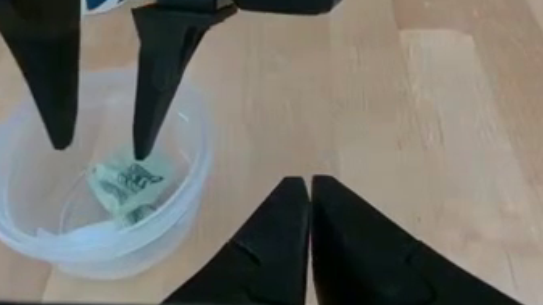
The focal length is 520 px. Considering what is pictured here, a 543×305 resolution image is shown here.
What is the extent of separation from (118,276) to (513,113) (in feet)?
0.75

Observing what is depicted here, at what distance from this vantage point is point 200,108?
0.786 feet

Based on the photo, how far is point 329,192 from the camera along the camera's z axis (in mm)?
98

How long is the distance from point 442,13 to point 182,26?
0.23 meters

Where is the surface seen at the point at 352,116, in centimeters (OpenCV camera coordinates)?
(4.6, -2.1, 30.2)

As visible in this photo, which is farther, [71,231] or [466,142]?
[466,142]

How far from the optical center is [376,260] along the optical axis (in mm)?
71

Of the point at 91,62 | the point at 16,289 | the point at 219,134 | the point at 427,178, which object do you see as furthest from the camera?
the point at 91,62

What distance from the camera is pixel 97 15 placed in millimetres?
386

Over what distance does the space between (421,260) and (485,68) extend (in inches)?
11.13

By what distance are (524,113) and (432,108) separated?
0.05 m

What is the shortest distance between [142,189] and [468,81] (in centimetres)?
20.0

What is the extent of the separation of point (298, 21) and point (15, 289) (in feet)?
0.81

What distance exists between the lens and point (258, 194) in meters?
0.27

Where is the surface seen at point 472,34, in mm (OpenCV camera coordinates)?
(133, -78, 346)

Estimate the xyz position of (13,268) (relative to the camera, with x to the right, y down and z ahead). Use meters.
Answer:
(-0.124, 0.056, 0.247)

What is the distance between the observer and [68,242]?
20.3 centimetres

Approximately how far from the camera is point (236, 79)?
0.33 metres

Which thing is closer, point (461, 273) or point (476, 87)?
point (461, 273)

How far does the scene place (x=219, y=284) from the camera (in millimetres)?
64

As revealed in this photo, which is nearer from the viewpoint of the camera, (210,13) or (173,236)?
(210,13)

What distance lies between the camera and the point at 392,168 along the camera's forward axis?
27.5cm

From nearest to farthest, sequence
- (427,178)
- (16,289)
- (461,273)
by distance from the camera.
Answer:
(461,273)
(16,289)
(427,178)
